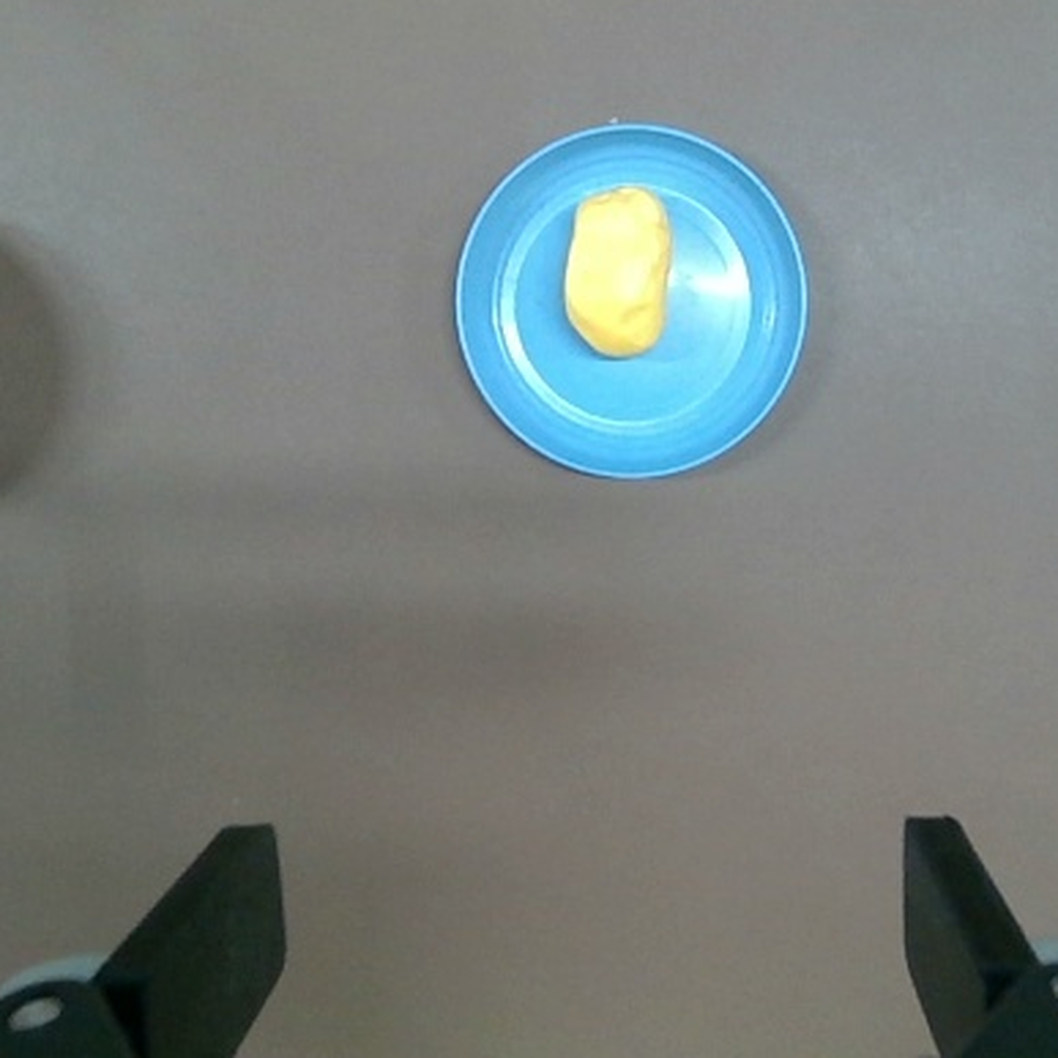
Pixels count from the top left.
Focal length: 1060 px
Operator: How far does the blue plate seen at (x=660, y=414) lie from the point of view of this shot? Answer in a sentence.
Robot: In this image, the depth of the blue plate seen at (x=660, y=414) is roughly 62 cm.
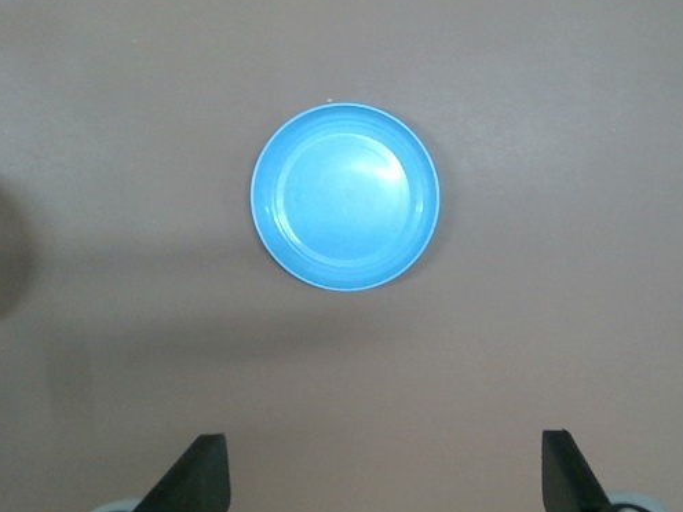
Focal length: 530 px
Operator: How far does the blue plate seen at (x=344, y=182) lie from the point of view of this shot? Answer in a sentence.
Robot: In this image, the depth of the blue plate seen at (x=344, y=182) is roughly 58 cm.
